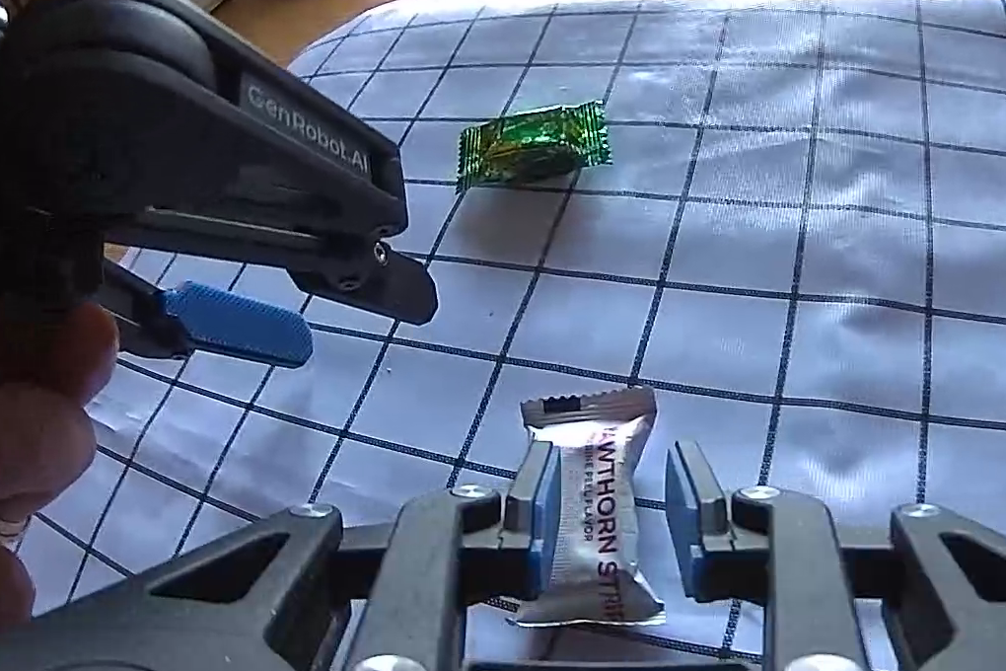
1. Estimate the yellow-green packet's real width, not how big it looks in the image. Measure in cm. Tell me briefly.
The yellow-green packet is approximately 2.5 centimeters in width.
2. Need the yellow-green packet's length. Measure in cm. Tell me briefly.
Taking its longest dimension, the yellow-green packet measures about 5.7 centimeters.
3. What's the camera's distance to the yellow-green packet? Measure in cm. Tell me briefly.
The yellow-green packet has a depth from the camera of 25.5 centimeters.
